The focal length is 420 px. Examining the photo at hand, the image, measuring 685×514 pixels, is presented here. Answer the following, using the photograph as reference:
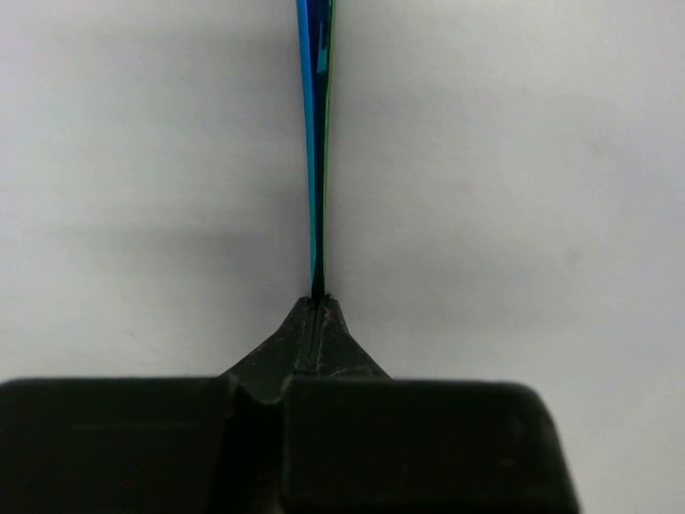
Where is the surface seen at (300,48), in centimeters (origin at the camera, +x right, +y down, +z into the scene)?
(-0.9, -5.4, 10.6)

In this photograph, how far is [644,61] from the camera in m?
0.108

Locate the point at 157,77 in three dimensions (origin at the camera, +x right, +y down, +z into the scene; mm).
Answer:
(-46, -48, 109)

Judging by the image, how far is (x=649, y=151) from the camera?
12.2cm

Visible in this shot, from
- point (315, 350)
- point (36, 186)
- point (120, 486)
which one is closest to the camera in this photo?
point (120, 486)

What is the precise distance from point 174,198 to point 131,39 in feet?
0.143

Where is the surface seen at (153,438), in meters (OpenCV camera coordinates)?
(-0.014, 0.013, 0.032)

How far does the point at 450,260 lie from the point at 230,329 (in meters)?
0.083

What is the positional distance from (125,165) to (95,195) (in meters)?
0.015

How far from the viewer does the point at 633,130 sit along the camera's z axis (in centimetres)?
11.8

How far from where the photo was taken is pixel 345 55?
107 mm

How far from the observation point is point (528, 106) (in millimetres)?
114

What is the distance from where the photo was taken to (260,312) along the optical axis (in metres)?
0.152

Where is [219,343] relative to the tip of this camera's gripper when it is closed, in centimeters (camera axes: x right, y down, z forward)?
(-3.8, 1.4, 1.0)

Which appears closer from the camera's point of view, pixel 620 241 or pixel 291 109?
pixel 291 109

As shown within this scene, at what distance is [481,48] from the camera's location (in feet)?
0.349

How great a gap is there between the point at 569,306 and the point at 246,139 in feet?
0.416

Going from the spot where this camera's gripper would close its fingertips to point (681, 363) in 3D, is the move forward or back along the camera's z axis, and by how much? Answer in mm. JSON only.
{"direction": "forward", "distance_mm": 20}

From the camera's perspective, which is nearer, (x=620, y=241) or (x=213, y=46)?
(x=213, y=46)

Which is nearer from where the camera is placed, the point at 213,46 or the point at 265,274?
the point at 213,46

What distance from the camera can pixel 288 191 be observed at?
127 mm

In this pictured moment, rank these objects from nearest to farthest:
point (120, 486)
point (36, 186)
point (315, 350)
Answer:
point (120, 486), point (315, 350), point (36, 186)

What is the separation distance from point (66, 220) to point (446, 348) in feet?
0.459

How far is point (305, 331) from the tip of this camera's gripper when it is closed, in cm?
4.1

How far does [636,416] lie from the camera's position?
0.188m

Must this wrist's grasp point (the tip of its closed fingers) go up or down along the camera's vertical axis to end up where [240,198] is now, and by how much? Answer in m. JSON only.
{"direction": "up", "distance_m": 0.036}

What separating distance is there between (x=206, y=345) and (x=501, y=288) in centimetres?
11.1
